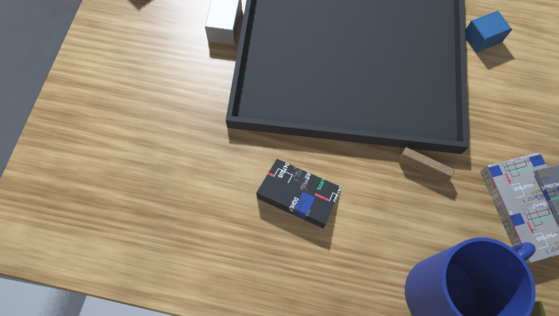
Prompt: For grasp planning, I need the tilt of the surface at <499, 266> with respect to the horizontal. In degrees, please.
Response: 90

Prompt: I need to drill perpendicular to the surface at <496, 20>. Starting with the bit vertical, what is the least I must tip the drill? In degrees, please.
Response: 0

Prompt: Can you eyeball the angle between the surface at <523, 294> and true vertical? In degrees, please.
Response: 0

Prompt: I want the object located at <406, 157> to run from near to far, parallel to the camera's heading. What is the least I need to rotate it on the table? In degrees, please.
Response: 65

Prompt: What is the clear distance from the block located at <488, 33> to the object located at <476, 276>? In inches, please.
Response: 9.8

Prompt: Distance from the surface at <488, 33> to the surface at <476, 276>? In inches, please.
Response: 11.3

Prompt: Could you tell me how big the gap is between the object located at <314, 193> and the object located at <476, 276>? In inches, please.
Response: 3.9

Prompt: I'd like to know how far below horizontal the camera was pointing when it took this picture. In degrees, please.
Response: 69

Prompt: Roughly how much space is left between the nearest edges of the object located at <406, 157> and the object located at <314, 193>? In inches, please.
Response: 2.8

